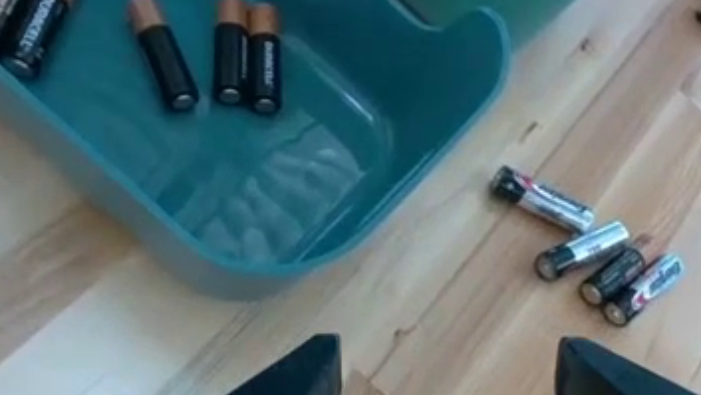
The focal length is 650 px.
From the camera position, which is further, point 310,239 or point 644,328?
point 644,328

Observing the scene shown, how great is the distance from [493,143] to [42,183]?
0.20 m

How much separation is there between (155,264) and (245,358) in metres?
0.05

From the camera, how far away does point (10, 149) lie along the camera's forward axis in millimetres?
247

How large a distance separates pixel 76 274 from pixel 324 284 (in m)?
0.09

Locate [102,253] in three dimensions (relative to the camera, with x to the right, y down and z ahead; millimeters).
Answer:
(-90, 21, 239)

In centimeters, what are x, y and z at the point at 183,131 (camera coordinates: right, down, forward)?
(-6.6, -2.6, 26.6)

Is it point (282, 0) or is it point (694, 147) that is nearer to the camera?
point (282, 0)

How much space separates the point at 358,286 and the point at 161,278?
0.08 m

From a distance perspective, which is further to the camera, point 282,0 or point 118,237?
point 282,0

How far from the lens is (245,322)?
24.3 cm

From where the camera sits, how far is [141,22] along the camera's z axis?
26.9 cm

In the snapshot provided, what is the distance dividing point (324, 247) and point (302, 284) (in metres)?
0.02

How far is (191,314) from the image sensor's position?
23.8 centimetres

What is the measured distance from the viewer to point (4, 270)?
0.746ft

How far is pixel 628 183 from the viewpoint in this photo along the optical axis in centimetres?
32.9

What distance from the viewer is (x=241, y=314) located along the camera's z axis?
9.60 inches

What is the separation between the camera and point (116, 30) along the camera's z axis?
0.908ft

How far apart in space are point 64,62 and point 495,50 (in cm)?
16.6

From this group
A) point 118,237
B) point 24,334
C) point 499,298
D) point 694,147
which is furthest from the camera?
point 694,147

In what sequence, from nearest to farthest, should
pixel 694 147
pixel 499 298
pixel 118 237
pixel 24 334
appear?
pixel 24 334
pixel 118 237
pixel 499 298
pixel 694 147

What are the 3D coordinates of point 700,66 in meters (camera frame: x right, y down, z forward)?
(0.214, -0.080, 0.386)

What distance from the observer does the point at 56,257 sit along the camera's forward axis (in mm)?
234
